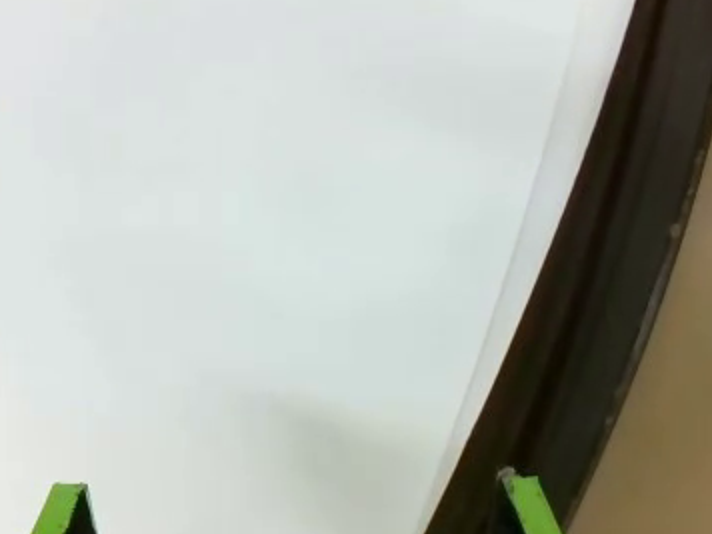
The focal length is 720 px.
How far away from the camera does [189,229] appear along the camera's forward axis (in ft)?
0.689

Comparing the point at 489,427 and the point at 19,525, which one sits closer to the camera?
the point at 489,427

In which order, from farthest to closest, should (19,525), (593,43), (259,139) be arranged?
(19,525)
(259,139)
(593,43)

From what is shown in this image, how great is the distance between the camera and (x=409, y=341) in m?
0.200

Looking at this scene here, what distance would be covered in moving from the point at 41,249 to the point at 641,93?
18.9 centimetres

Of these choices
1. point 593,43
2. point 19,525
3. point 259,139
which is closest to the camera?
point 593,43

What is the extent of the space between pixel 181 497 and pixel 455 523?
0.087 m

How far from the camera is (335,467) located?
0.679ft

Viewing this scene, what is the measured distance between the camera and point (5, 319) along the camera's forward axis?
0.742 feet

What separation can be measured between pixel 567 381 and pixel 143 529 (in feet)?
0.470

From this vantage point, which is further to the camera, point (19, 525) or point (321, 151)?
point (19, 525)

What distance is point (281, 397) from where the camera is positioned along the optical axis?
0.684 ft

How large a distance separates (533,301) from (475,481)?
0.054 metres

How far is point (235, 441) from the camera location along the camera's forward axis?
0.213 meters

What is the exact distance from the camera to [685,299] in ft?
0.619

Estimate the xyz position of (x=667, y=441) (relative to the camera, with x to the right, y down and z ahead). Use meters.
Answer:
(0.091, 0.049, 0.192)

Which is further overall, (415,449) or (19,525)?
(19,525)

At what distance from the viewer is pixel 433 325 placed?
0.198 metres

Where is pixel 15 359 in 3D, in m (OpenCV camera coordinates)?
(-0.116, 0.032, 0.227)

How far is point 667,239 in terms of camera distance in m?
0.172

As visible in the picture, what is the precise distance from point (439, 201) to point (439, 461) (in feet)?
0.240

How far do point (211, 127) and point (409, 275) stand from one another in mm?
72

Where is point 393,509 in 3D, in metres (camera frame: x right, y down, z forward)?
(0.012, 0.071, 0.204)
